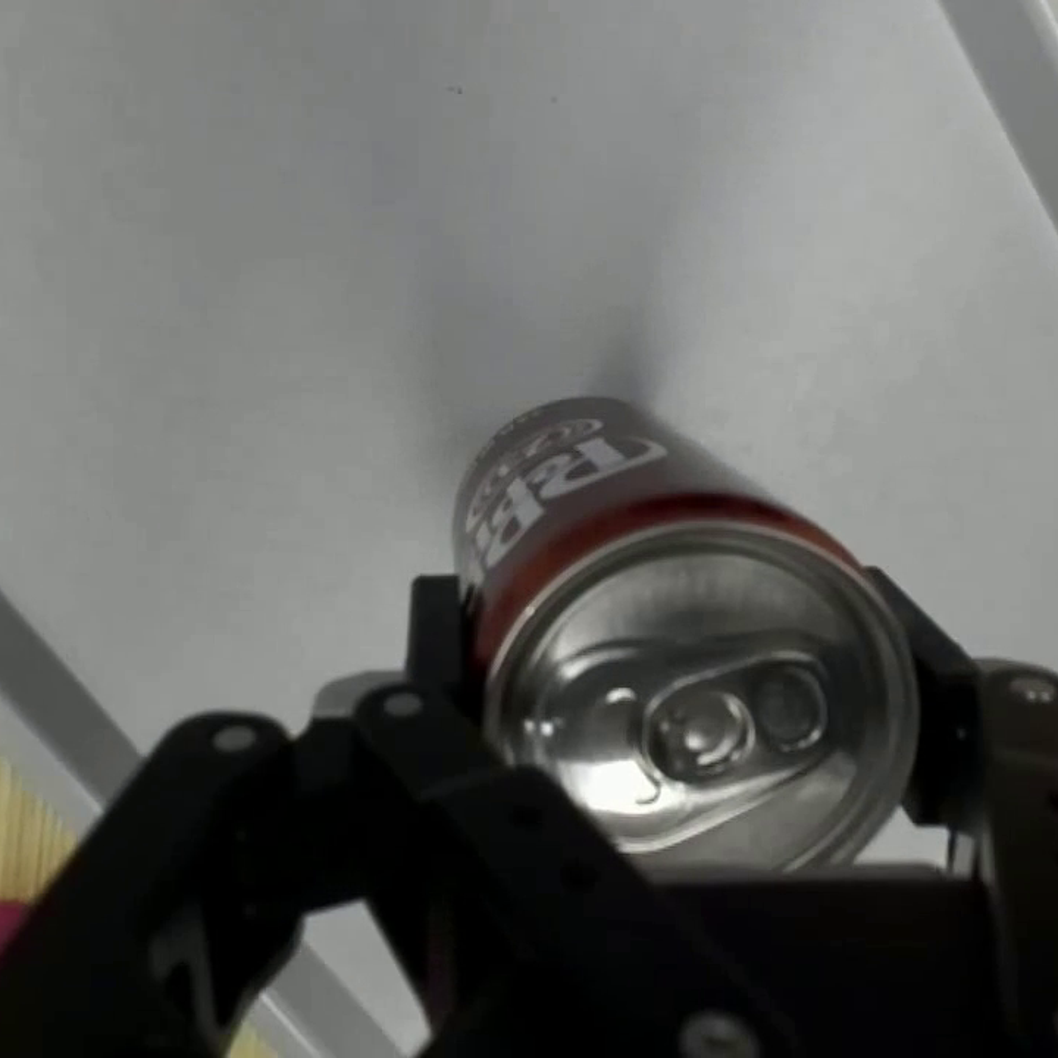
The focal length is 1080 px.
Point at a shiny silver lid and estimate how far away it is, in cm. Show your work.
Position in the image: (700, 688)
Edge pixels: (490, 695), (914, 695)
Size in the image = 914 - 490 = 424 px
Physical size ≈ 5.4 cm
Distance from the camera = focal length · physical size / size in the image = 1080 · 5.4 / 424 = 13.8 cm
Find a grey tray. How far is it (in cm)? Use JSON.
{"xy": [106, 276], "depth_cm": 25.5}
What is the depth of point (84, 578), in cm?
27.4
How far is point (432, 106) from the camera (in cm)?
24.7
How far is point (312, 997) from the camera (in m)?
0.303
